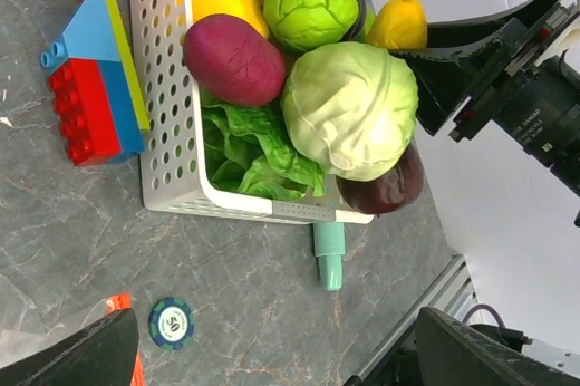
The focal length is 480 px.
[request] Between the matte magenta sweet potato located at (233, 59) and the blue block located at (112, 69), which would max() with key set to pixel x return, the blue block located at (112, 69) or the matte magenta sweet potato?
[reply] The matte magenta sweet potato
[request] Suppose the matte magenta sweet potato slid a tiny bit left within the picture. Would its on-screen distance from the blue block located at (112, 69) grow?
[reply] No
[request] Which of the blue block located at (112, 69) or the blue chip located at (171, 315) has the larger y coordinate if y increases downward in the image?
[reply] The blue chip
